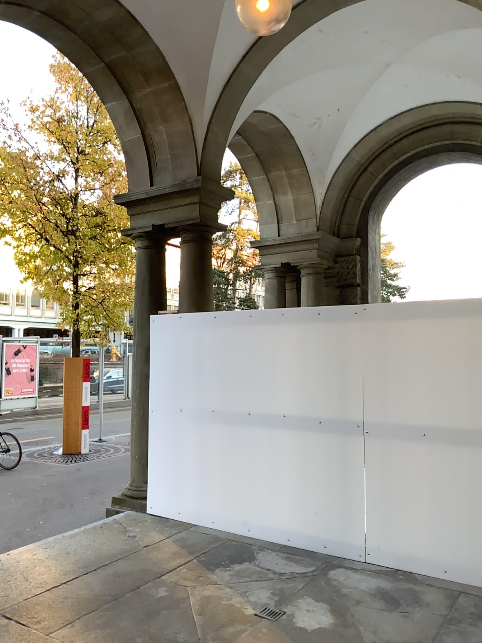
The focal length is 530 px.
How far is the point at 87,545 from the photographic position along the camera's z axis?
182 inches

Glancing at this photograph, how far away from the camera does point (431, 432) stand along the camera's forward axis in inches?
162

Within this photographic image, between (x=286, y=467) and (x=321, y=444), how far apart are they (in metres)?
0.41

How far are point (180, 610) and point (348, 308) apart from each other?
103 inches

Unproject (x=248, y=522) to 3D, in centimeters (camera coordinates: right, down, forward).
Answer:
(8, 191, 489)

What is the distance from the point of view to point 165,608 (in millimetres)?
3471

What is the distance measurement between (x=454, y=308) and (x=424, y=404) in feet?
2.54

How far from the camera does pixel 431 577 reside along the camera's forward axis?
3.95 m

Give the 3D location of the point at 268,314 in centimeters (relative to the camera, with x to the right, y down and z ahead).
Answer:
(27, 0, 497)

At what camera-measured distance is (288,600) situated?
3582 millimetres

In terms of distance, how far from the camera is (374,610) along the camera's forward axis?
345cm

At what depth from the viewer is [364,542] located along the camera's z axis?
432 centimetres

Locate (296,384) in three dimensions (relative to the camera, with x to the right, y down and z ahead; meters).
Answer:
(0.51, 0.63, 4.79)

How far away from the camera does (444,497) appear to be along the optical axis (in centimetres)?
401

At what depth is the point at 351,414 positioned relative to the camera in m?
4.48
